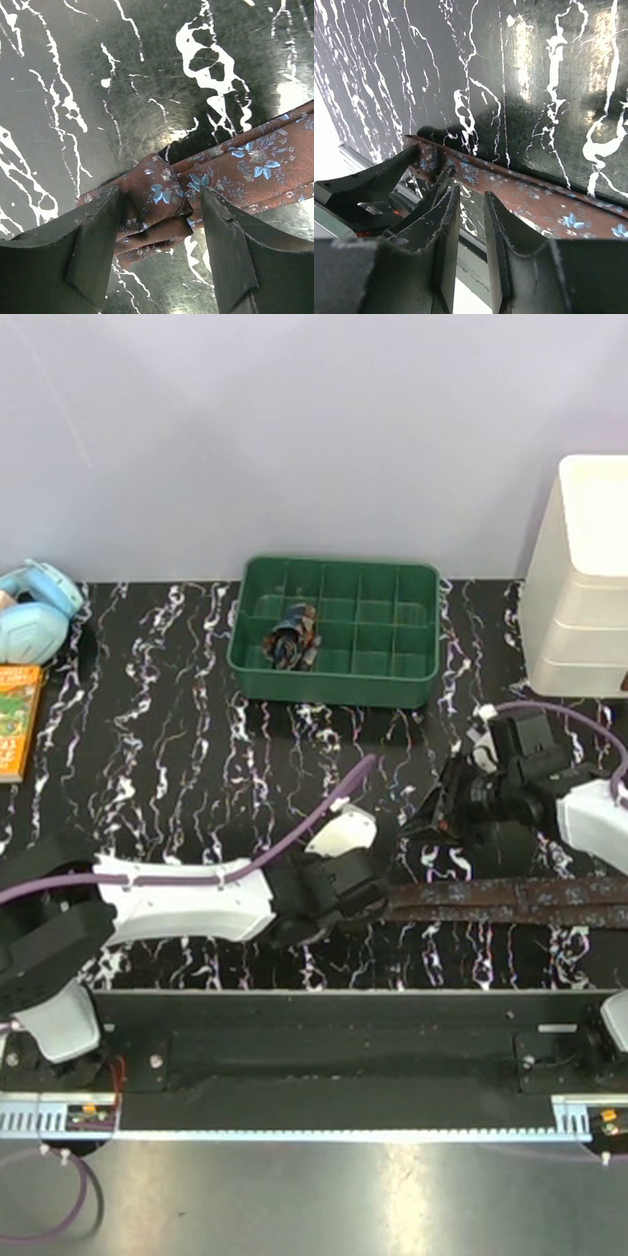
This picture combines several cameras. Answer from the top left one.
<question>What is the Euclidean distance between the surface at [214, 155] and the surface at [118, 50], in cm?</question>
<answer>approximately 8.6 cm</answer>
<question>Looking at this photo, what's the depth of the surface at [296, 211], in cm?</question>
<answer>approximately 14.0 cm</answer>
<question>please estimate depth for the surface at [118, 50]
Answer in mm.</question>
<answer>approximately 155 mm</answer>
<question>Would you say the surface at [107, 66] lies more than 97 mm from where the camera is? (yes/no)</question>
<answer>yes</answer>
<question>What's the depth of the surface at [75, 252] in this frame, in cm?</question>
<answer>approximately 7.8 cm</answer>
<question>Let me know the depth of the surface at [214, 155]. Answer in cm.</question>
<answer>approximately 14.6 cm</answer>
